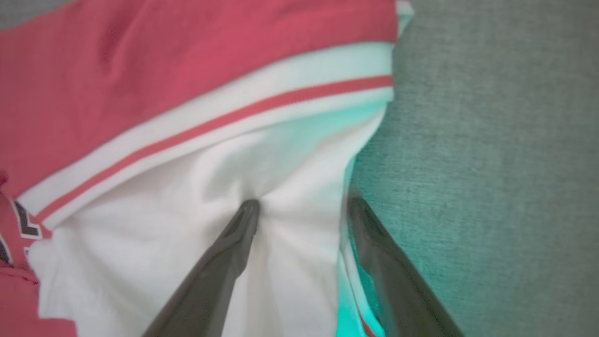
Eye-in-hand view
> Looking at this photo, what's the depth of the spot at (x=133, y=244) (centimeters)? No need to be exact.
It's roughly 10 centimeters from the lens.
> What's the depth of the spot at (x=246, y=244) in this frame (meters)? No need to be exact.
I'd estimate 0.09 meters.
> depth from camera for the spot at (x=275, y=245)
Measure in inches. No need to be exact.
It's about 4 inches away.
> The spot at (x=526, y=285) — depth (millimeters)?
Roughly 96 millimeters.
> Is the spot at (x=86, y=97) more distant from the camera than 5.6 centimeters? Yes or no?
yes
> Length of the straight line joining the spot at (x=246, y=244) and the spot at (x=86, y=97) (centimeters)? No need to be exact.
About 8 centimeters.
